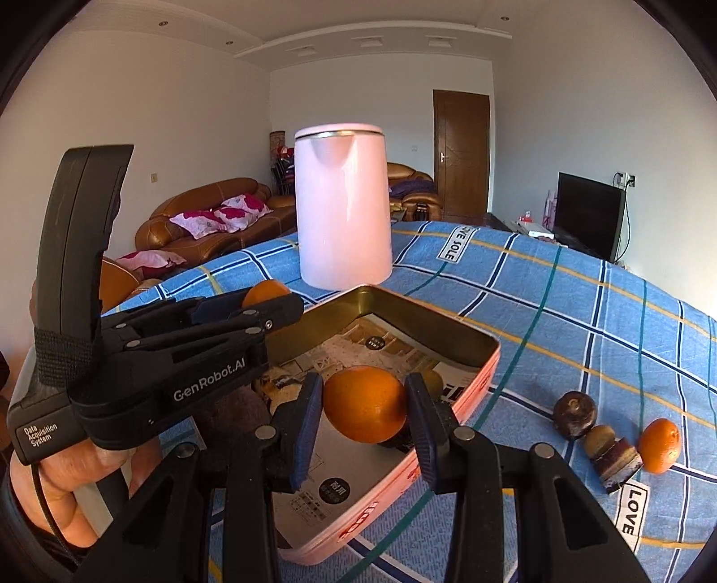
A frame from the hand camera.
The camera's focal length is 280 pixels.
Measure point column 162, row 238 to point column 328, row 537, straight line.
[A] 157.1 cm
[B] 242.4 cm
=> B
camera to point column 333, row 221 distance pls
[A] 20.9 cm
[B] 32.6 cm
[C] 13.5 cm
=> B
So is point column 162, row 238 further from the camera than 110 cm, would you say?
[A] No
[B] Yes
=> B
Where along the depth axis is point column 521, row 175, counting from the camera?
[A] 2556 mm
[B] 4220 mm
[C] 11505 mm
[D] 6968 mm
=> A
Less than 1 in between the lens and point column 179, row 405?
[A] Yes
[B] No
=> B
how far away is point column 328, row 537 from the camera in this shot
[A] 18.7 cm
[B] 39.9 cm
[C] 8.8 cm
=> C
